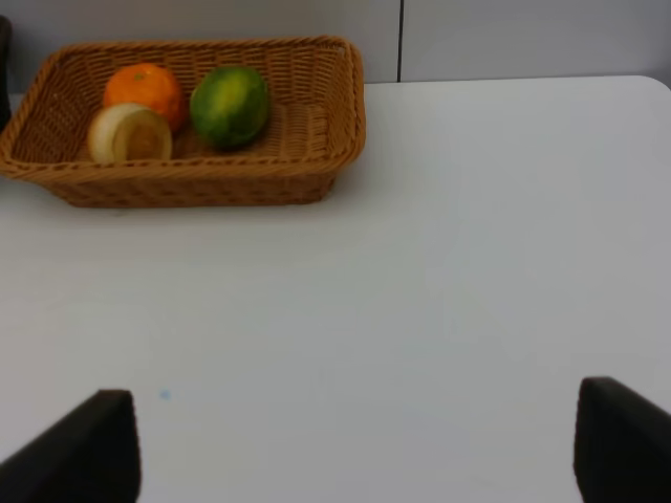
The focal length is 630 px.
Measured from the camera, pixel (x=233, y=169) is 48.1 cm away.
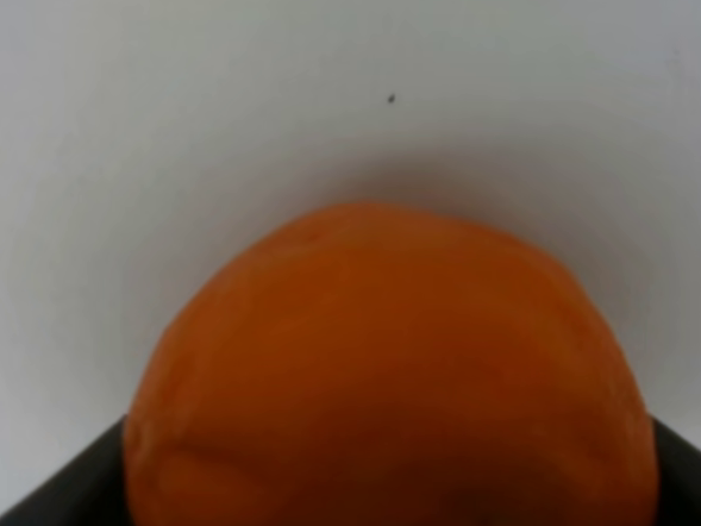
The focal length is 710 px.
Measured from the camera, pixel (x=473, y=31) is 11.5 cm away.
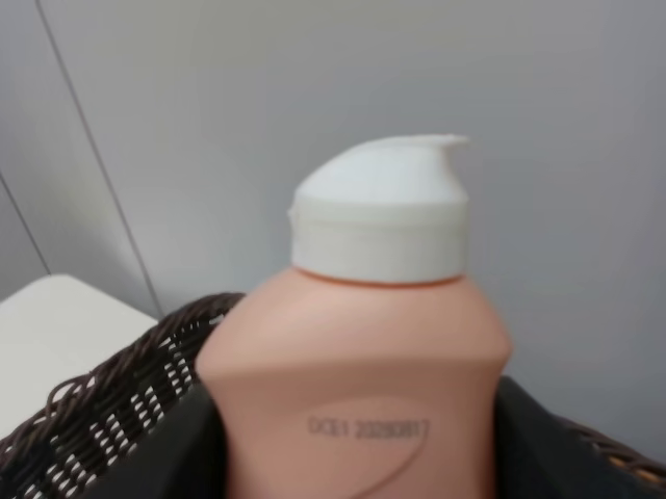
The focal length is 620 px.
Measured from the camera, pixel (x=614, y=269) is 33.4 cm away.
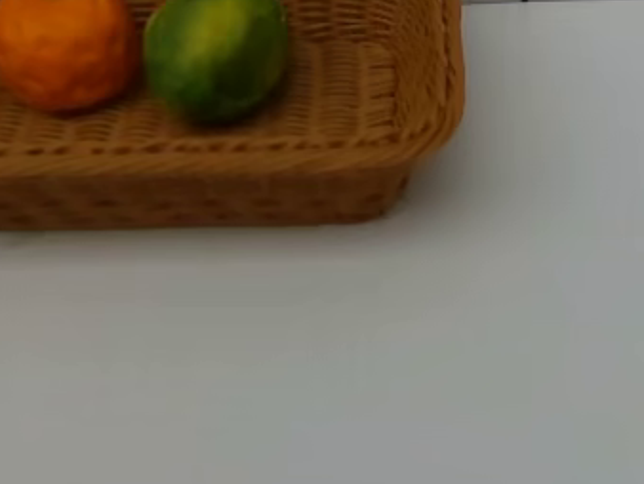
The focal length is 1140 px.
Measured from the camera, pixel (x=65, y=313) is 53.1 cm away.
